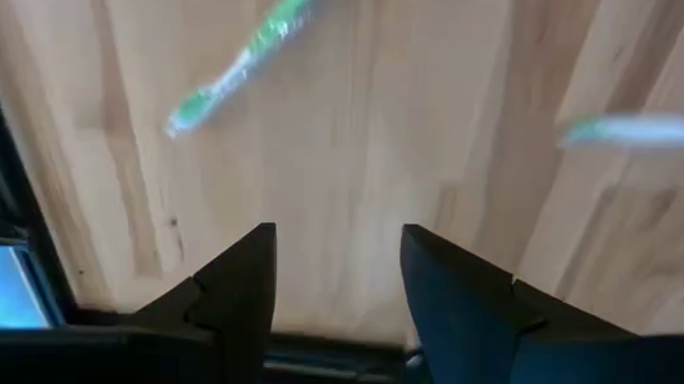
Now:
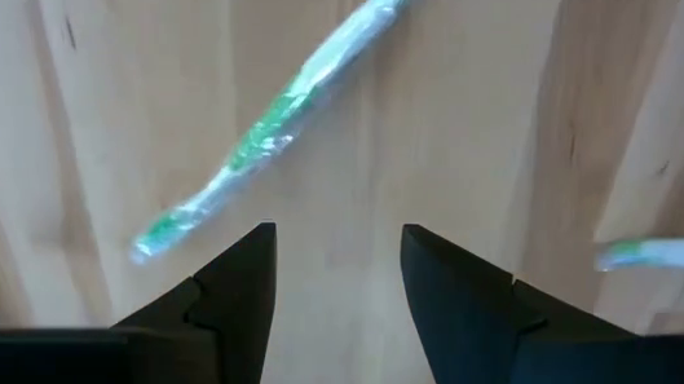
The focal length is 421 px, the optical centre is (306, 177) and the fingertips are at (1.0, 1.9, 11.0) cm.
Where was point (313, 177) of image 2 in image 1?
[319, 58]
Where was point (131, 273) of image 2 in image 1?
[163, 149]
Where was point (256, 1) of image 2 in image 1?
out of view
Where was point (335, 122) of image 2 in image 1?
[341, 4]
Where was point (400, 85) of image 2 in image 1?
out of view
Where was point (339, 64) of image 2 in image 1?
out of view
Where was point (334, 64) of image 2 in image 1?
out of view
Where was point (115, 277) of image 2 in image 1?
[149, 153]
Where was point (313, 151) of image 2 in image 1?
[321, 33]
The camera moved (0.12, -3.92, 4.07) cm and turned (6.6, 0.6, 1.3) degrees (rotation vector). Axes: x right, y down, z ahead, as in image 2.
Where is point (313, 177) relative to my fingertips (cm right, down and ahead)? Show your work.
Match in image 1: (319, 58)
Lens distortion: small
With the camera's turn undone = (319, 58) rotated by (-6.6, -0.6, -1.3) degrees = (312, 109)
Parallax in y = 109 − 177 = -68 px
Pixels from centre = 109 − 177 = -68 px
Depth = (focal length × move down − pixels from centre × move ahead) / parallax = (421 × (-3.92) − (-68) × 4.07) / (-68) = (-1650.32 − (-276.76)) / (-68) = -1373.56 / (-68) = 20.2 cm
Right of the camera = (x − centre x) × depth / focal length = (313 − 306) × 20.2 / 421 = 0.3 cm
Down from the camera = (y − centre y) × depth / focal length = (177 − 177) × 20.2 / 421 = 0.0 cm
Offset = (right, down, depth) − fingertips = (0.3, 0.0, 20.2) − (1.0, 1.9, 11.0) = (-0.7, -1.9, 9.2) cm
Between the fingers? no
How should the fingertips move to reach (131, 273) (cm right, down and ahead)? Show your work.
Match in image 1: (163, 149)
Lens distortion: small
With the camera's turn undone = (163, 149) rotated by (-6.6, -0.6, -1.3) degrees = (158, 201)
Parallax in y = 201 − 273 = -72 px
Pixels from centre = 201 − 177 = 24 px
Depth = (focal length × move down − pixels from centre × move ahead) / parallax = (421 × (-3.92) − 24 × 4.07) / (-72) = (-1650.32 − 97.68) / (-72) = -1748 / (-72) = 24.3 cm
Right of the camera = (x − centre x) × depth / focal length = (131 − 306) × 24.3 / 421 = -10.1 cm
Down from the camera = (y − centre y) × depth / focal length = (273 − 177) × 24.3 / 421 = 5.5 cm
Offset = (right, down, depth) − fingertips = (-10.1, 5.5, 24.3) − (1.0, 1.9, 11.0) = (-11.1, 3.6, 13.3) cm
Between the fingers? no
